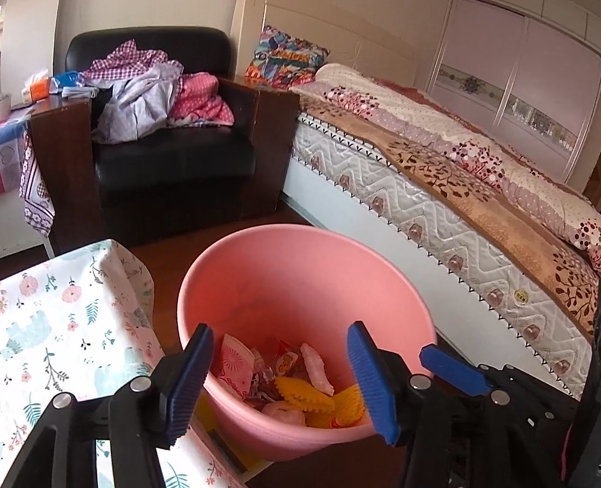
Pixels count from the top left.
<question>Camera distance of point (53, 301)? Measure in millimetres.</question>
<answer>195mm or so.</answer>
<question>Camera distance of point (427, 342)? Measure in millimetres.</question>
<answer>227mm or so.</answer>
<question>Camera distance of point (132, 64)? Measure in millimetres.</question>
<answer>866mm or so.</answer>
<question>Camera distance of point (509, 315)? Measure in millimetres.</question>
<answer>617mm or so.</answer>
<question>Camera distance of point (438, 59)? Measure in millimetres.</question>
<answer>2337mm or so.</answer>
